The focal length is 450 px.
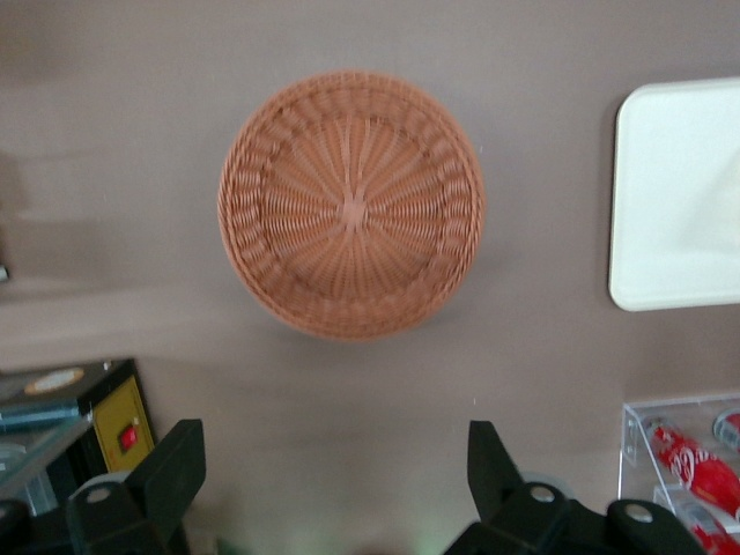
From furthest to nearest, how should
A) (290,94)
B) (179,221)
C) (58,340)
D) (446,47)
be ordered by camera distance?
(58,340) > (179,221) > (446,47) > (290,94)

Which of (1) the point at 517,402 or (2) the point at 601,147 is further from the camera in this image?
(1) the point at 517,402

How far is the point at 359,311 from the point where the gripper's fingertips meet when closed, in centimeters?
38.7

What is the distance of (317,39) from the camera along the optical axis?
1.640 ft

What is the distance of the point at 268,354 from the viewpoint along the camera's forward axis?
59.1cm

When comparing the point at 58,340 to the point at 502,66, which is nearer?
the point at 502,66

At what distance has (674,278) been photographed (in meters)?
0.565

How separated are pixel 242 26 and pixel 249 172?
0.163 meters

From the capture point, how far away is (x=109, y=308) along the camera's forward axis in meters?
0.575

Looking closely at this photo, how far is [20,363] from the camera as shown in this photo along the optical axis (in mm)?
592

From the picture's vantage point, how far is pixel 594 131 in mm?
524

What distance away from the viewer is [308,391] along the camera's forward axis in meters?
0.604

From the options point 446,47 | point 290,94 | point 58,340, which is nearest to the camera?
point 290,94

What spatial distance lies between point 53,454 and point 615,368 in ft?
2.167

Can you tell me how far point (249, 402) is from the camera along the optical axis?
60.8 centimetres

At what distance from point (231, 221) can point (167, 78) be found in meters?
0.183

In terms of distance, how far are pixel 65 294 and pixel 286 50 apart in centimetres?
41.1

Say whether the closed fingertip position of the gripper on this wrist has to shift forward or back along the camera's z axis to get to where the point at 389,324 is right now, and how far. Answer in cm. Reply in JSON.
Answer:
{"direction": "forward", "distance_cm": 37.0}

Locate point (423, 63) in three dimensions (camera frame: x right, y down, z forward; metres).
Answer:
(0.057, -0.250, 0.506)

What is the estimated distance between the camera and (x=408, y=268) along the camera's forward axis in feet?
1.806

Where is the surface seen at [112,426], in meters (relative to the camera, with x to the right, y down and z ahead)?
(-0.308, 0.168, 0.526)

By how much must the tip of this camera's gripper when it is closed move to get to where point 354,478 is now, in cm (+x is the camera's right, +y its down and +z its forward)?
(-1.5, 22.4, 47.3)

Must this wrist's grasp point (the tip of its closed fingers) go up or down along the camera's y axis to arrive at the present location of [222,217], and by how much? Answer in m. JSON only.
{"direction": "up", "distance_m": 0.124}

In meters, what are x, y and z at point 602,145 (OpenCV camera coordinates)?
(0.272, -0.164, 0.528)

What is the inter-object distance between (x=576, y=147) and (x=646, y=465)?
1.467 feet

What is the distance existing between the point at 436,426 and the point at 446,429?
0.61 inches
